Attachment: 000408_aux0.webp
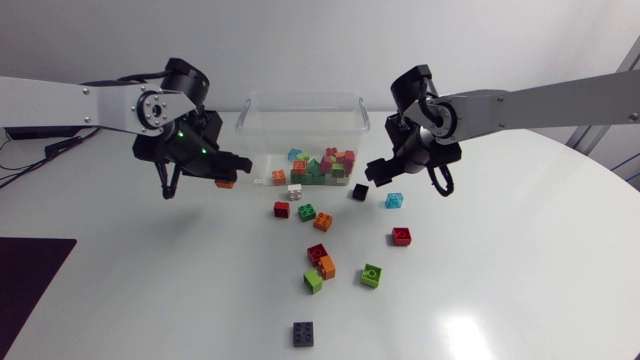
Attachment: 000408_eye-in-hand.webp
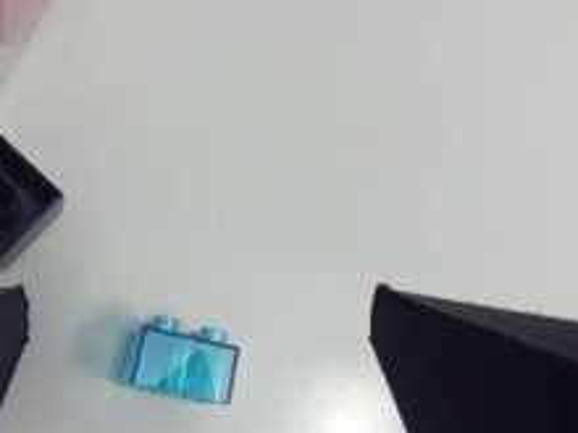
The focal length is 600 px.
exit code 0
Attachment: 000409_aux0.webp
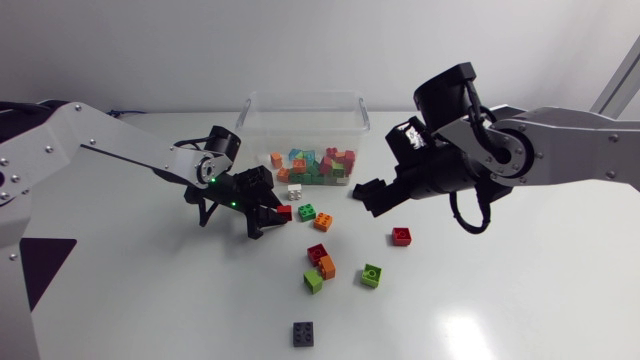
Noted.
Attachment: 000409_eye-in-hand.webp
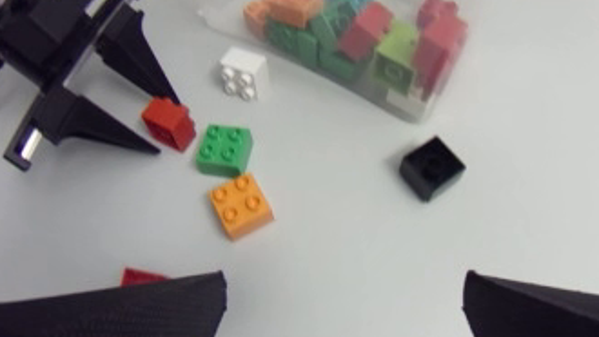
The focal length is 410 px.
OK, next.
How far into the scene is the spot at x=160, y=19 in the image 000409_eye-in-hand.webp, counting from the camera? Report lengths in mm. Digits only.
386
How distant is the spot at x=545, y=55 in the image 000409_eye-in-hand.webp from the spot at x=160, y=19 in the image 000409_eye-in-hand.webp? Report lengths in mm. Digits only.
385
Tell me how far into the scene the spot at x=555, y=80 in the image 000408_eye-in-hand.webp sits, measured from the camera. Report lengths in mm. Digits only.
323
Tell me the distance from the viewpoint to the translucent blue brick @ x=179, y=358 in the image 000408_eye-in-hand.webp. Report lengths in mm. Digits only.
178
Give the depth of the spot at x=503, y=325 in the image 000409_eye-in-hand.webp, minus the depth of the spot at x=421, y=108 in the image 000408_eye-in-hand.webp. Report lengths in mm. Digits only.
-199
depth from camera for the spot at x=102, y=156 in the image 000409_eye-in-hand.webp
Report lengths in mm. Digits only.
307
